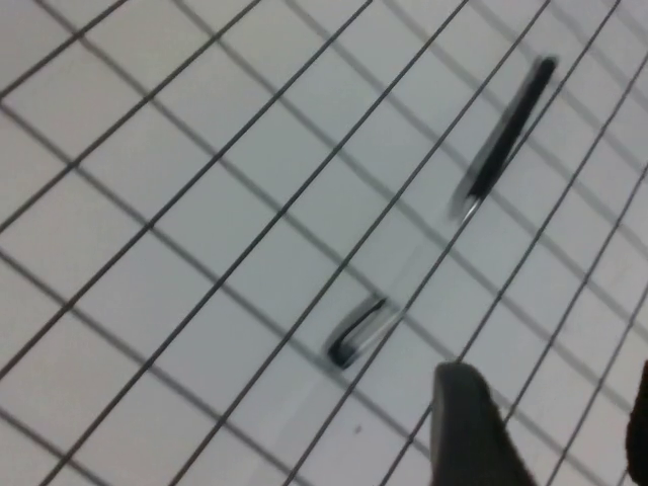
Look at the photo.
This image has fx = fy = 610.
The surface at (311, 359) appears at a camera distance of 11.3 inches.
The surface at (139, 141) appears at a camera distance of 10.9 inches.
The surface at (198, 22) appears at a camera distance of 11.8 inches.
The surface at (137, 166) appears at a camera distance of 10.8 inches.
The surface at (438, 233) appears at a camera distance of 12.9 inches.
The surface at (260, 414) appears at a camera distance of 10.8 inches.
